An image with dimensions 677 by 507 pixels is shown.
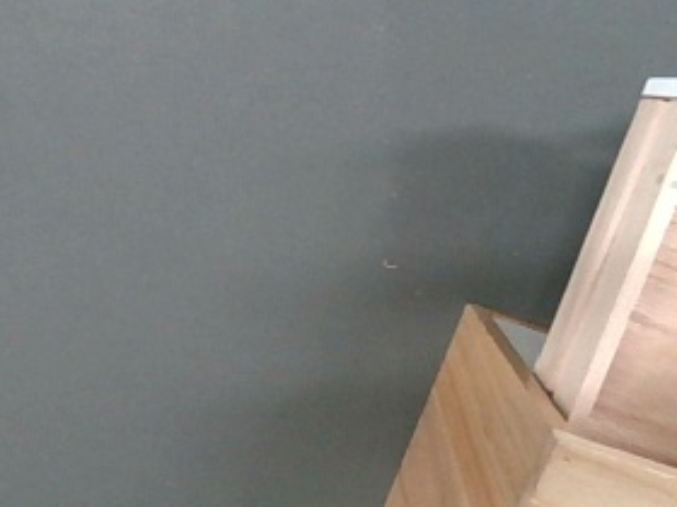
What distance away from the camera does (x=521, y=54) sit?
0.567 m

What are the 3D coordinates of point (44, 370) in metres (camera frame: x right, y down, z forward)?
(-0.193, 0.077, 0.599)

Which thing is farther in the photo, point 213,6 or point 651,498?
point 213,6

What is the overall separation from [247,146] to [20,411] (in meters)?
0.233

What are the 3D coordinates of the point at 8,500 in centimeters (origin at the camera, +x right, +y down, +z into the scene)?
(-22.5, 16.9, 61.9)

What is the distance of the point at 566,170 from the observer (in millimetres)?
585

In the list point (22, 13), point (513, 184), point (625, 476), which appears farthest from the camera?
point (513, 184)

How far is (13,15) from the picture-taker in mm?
546

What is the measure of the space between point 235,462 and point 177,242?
0.506ft

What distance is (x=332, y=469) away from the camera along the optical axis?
2.049 feet

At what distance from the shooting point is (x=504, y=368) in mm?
492

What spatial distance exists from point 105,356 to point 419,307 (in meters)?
0.205

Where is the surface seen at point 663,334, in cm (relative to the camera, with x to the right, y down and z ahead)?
(16.3, 4.1, 48.6)

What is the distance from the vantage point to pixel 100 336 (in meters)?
0.596

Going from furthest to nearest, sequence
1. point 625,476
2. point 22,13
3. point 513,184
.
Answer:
point 513,184, point 22,13, point 625,476

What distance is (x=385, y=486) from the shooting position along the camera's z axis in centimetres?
62.9

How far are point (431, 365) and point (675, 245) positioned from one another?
188mm

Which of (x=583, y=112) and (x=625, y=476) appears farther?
(x=583, y=112)

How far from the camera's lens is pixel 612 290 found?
0.429 metres

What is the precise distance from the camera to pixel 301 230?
0.586 m

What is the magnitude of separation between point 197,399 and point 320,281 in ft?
0.373

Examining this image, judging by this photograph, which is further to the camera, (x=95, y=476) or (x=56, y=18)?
(x=95, y=476)

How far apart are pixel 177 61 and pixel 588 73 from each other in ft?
0.804
